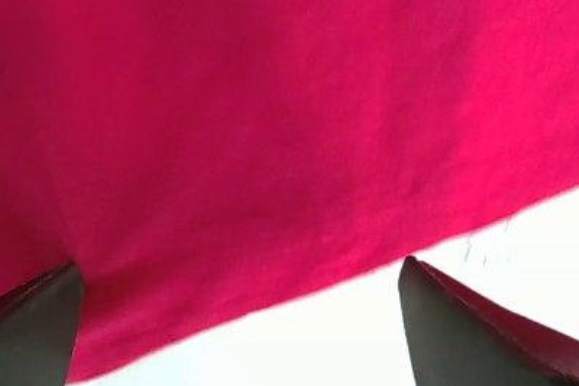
Advance the TCP 4 cm along its approach direction: would it remain short of the red cloth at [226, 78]? Write 1 for yes and 0 for no. 0
lateral offset of the red cloth from the gripper fingers? It's 0.2 cm to the left.
